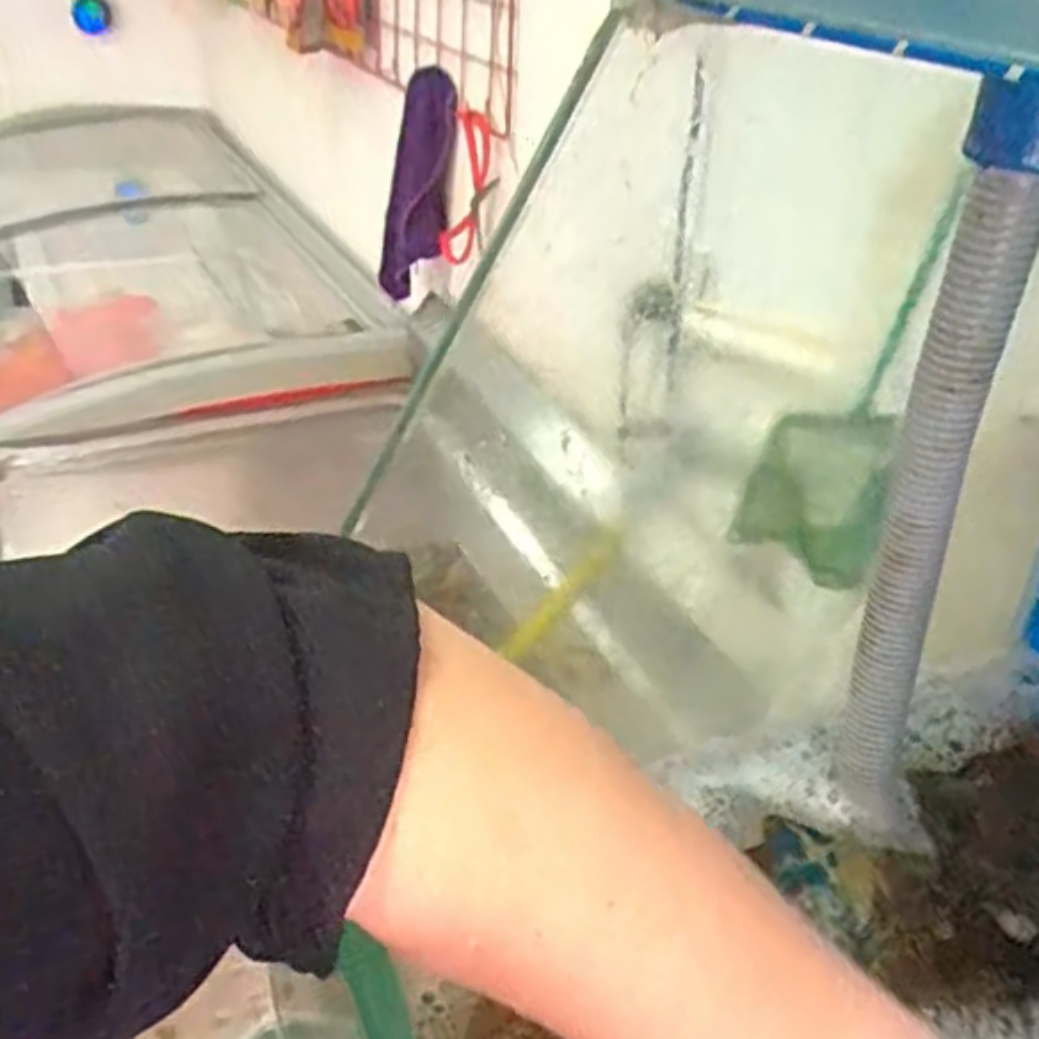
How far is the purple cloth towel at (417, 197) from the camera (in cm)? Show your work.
Edge pixels: (435, 65), (405, 300)
Real size ≈ 28.5 cm
Size in the image = √((435 - 405)² + (300 - 65)²) = 237 px
Focal length ≈ 1040 px
Depth = focal length · real size / size in the image = 1040 · 28.5 / 237 = 125.1 cm
